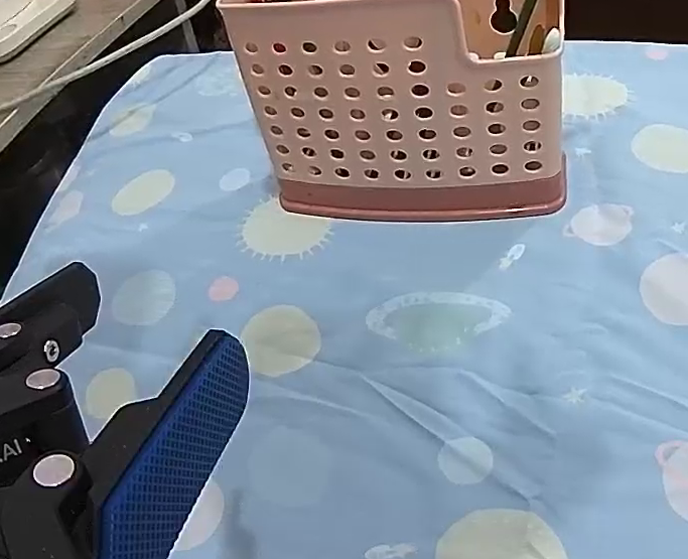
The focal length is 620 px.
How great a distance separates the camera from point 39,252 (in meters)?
0.445

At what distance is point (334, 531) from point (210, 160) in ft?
0.994

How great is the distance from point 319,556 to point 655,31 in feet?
2.374

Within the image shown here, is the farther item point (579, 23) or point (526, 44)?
point (579, 23)

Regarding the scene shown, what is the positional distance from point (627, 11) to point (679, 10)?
7.0 centimetres

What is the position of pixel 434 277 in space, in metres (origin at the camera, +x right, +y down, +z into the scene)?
(0.050, -0.001, 0.342)

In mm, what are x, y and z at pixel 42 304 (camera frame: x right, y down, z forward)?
(-74, 9, 141)

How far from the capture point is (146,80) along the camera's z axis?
581mm

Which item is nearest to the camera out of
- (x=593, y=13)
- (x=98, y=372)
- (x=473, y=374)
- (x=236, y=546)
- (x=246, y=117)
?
(x=236, y=546)

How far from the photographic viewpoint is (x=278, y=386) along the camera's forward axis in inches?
12.57

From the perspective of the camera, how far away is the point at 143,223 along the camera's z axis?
0.436m

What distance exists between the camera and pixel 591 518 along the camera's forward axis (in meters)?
0.233

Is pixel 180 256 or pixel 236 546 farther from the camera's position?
pixel 180 256

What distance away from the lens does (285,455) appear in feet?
0.957

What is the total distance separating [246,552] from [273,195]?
0.240 m

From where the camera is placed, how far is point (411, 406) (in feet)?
0.962

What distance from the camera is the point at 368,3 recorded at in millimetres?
278

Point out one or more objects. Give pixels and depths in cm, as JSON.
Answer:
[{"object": "pale spoon", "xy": [551, 39], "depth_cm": 28.4}]
